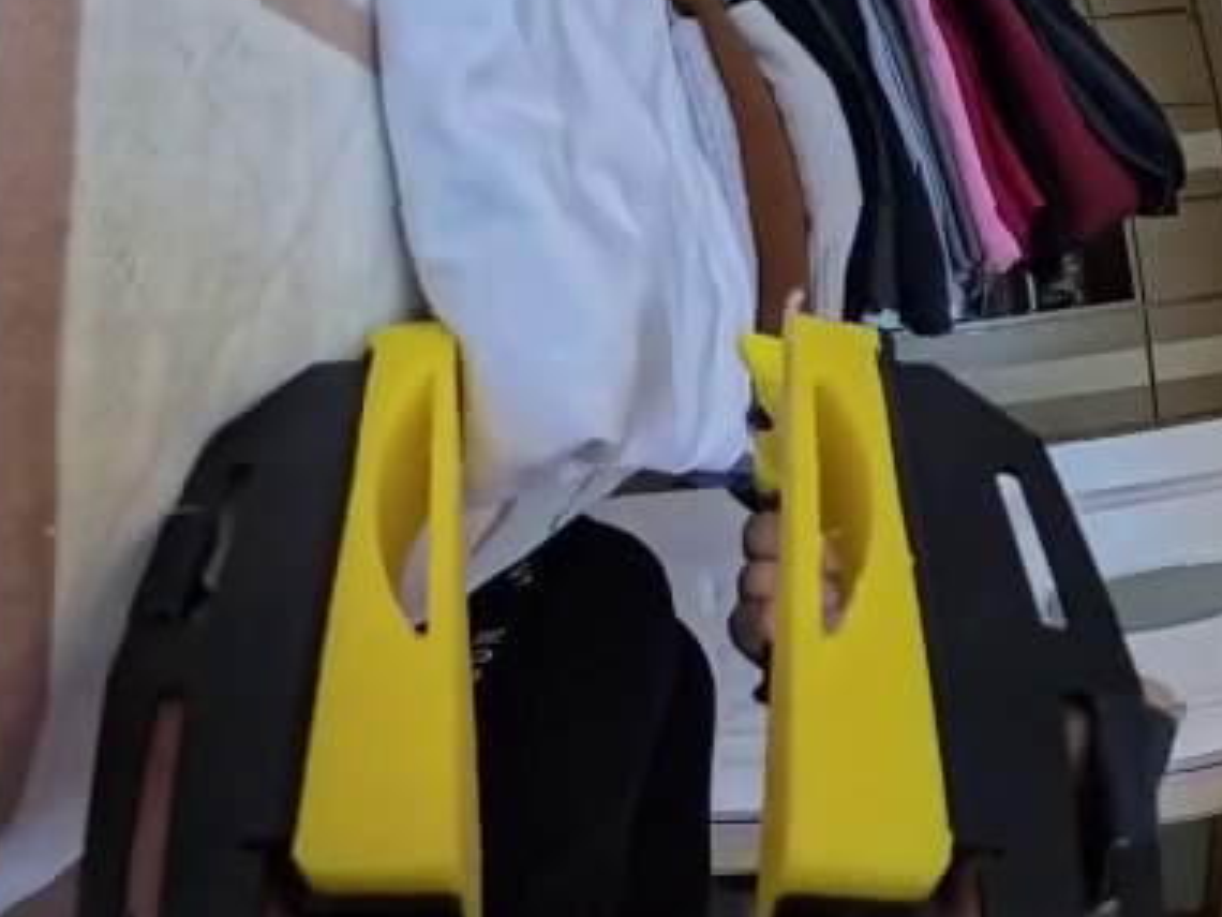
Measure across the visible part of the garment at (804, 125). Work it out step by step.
Physical size ≈ 24.2 cm
Opposite edges: (774, 13), (848, 286)
Apparent size = √((848 - 774)² + (286 - 13)²) = 283 px
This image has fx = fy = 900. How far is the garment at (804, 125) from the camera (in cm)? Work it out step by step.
Depth = focal length × physical size / apparent size = 900 × 24.2 / 283 = 77.0 cm
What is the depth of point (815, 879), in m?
0.061
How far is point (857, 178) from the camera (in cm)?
72.3
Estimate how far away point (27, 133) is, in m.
0.079
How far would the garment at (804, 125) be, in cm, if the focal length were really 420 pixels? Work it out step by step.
Depth = focal length × physical size / apparent size = 420 × 24.2 / 283 = 35.9 cm
